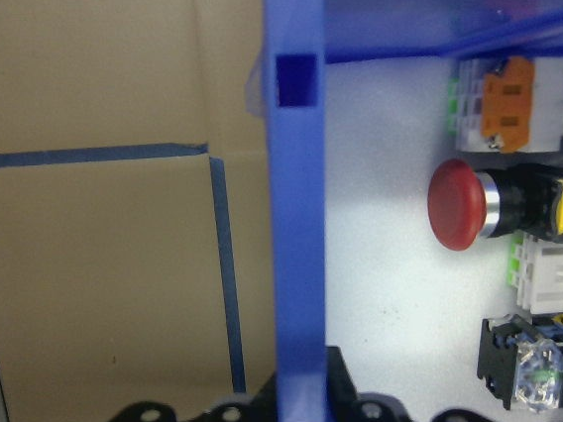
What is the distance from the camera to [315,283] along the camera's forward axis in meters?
0.11

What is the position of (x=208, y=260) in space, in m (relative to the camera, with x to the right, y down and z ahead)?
(-0.054, 0.037, 0.342)

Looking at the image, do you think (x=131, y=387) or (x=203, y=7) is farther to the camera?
(x=131, y=387)

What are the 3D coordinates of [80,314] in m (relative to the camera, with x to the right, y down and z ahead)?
(-0.154, 0.080, 0.351)

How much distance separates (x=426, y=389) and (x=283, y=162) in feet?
0.95

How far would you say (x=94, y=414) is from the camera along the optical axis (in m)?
0.37

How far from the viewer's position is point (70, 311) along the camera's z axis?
0.35 metres

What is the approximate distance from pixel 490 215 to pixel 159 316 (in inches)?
9.57

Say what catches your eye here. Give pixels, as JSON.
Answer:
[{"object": "red push-button switch", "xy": [463, 203]}]

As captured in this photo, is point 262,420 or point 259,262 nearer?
point 262,420

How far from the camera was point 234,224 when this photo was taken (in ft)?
1.10

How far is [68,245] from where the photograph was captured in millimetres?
340

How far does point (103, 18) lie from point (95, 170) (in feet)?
0.34

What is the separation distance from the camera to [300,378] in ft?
0.37

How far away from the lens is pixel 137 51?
1.030 ft

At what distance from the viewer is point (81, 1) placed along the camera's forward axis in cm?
30.8

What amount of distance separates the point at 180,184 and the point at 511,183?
0.21 metres

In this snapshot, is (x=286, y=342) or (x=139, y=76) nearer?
(x=286, y=342)
